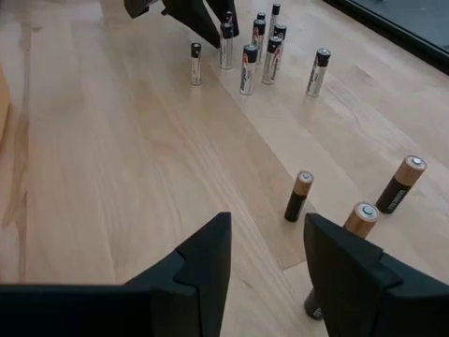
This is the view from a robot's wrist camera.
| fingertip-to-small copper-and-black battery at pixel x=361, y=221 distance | 7.2 cm |
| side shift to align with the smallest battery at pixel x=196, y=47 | 5.4 cm left |
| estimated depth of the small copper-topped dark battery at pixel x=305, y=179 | 18.1 cm |
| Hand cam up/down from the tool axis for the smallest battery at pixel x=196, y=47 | up |
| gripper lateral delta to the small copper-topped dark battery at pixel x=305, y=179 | 2.7 cm right |
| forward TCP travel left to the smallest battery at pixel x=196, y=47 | 21.8 cm |
